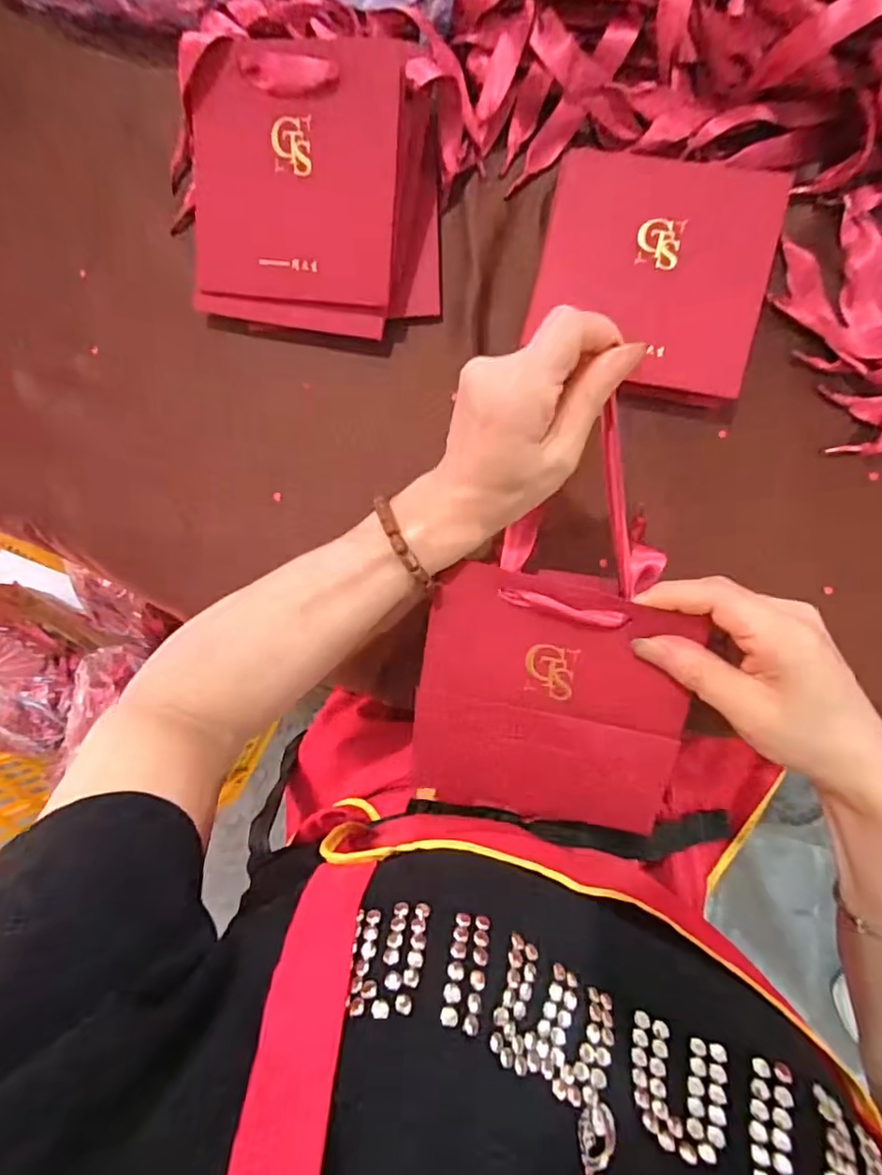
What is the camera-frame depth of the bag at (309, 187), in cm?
37.0
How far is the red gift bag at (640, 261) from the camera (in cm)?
37.4
